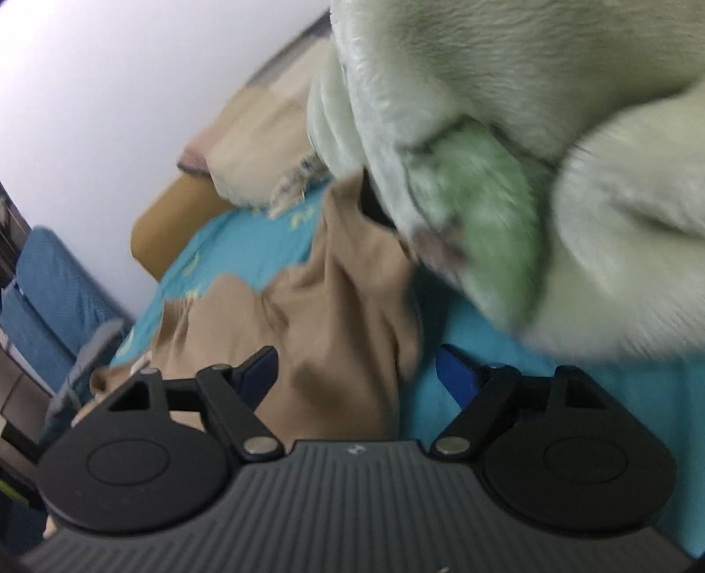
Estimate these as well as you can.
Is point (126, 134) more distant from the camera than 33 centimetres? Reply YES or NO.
YES
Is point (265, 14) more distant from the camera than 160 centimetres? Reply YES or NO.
NO
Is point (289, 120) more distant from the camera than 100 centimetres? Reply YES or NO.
NO
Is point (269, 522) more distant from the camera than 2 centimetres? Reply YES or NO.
YES
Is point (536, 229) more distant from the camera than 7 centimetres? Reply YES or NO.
YES
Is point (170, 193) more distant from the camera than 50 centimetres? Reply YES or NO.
YES
